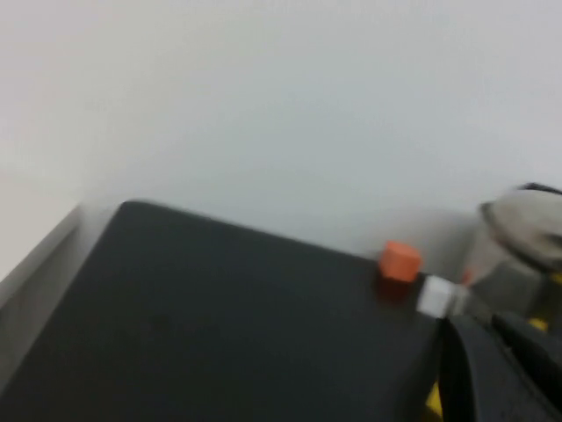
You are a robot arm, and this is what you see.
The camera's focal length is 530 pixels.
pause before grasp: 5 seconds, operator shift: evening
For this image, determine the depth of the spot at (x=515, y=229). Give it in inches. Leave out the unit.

21.2

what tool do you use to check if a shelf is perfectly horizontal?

a spirit level

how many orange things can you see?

there's just one orange thing.

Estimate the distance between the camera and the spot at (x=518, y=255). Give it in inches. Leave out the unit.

20.8

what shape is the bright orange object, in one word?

cube

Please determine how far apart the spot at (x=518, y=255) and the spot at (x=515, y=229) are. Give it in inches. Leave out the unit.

1.1

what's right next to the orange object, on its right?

a small white block

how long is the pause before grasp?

the pause before grasp is 5 seconds.

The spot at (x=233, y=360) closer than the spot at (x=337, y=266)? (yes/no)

yes

